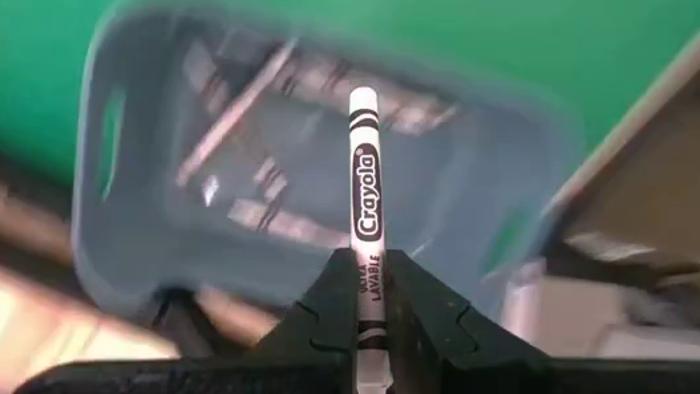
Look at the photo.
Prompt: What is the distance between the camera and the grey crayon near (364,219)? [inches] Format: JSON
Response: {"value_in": 4}

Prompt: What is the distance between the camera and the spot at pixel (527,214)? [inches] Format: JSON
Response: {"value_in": 12}

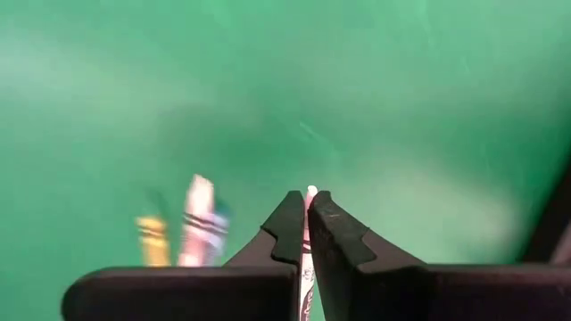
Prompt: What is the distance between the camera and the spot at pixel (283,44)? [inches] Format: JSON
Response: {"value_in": 6}

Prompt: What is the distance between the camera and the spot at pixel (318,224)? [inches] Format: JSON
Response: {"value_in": 3}

